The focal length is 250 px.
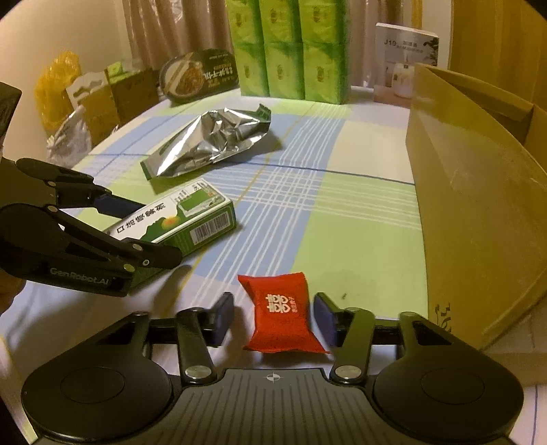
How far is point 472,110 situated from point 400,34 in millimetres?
421

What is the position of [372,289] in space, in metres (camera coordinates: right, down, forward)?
(0.072, 0.037, 0.172)

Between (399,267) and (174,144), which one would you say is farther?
(174,144)

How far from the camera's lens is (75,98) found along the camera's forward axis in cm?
92.7

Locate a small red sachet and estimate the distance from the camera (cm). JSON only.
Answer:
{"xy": [282, 309], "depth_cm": 12.9}

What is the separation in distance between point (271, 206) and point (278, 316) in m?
0.137

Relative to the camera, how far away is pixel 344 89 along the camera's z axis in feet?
1.415

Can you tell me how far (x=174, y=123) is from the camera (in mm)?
446

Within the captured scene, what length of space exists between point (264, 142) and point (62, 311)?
32.1cm

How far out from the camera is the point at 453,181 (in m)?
0.134

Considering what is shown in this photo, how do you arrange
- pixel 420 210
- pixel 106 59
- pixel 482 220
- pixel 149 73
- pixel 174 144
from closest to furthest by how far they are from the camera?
pixel 482 220, pixel 420 210, pixel 174 144, pixel 149 73, pixel 106 59

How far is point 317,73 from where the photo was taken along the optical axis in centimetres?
41.9

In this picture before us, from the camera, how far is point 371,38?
39.9cm

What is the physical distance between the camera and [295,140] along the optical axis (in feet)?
1.116

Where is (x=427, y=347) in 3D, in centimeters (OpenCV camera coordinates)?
(4.6, 3.3, 6.1)

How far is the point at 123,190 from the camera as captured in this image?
297 mm

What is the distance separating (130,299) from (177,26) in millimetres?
1739

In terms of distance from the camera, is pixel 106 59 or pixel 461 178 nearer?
pixel 461 178
